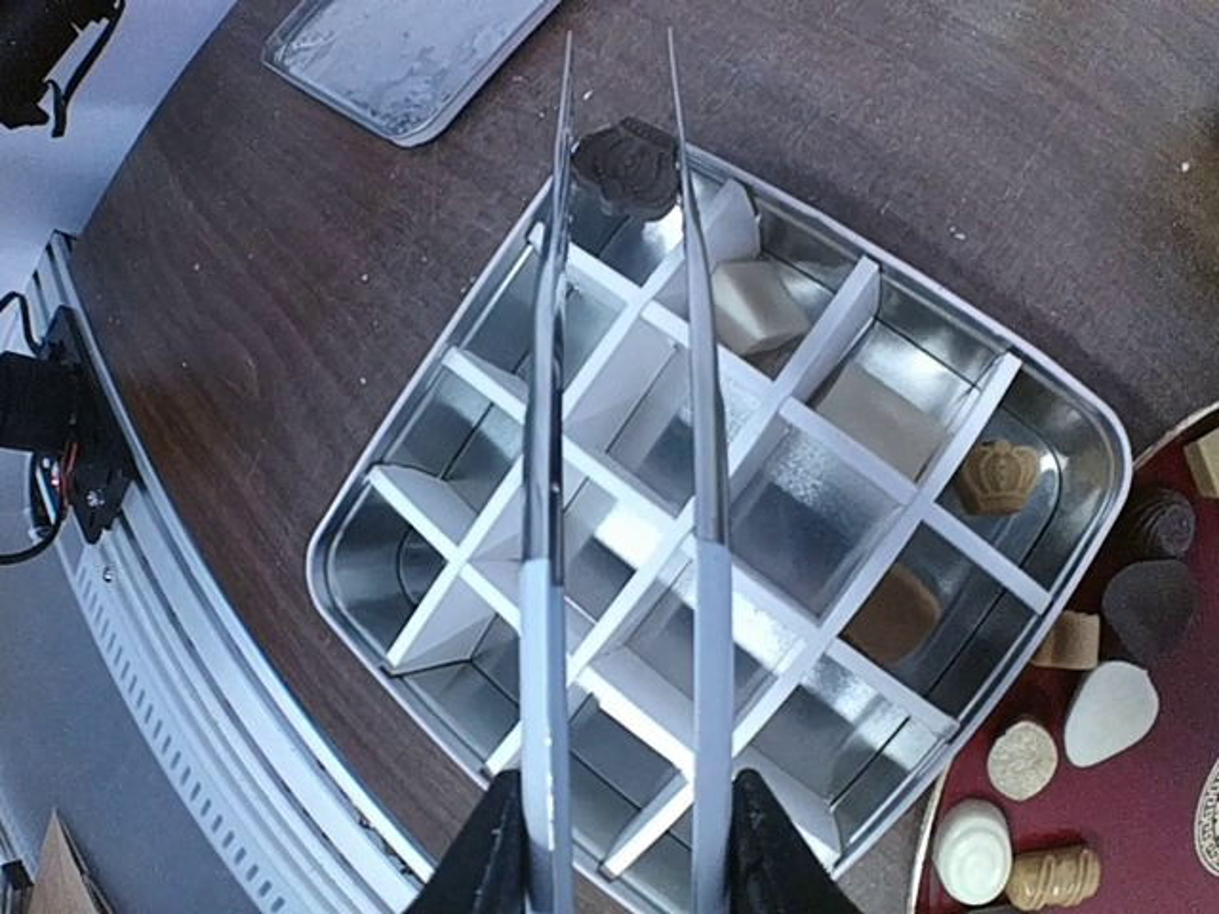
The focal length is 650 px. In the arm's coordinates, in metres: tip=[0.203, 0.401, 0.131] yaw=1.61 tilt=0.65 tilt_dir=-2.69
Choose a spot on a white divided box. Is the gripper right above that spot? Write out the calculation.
White divided box: at (873, 461)
Going straight down, the gripper lands at: (628, 797)
Gap right in the picture ≈ 0.044 m
Gap up in the picture ≈ 0.061 m
Picture right, in the arm's axes = (cos(yaw), sin(yaw)) = (cos(1.61), sin(1.61)) = (-0.039, 0.999)
Picture up, in the arm's axes = (-sin(yaw), cos(yaw)) = (-0.999, -0.039)
Move = gap right * picture right + gap up * picture up = 0.044 * (-0.039, 0.999) + 0.061 * (-0.999, -0.039) = (-0.063, 0.042) m
Target = tip + move = (0.203, 0.401) + (-0.063, 0.042) = (0.140, 0.443) m
Distance to move = sqrt((-0.063)^2 + 0.042^2) = 0.076 m
Lined up (within 0.02 m)? 0.076 >= 0.02, so no
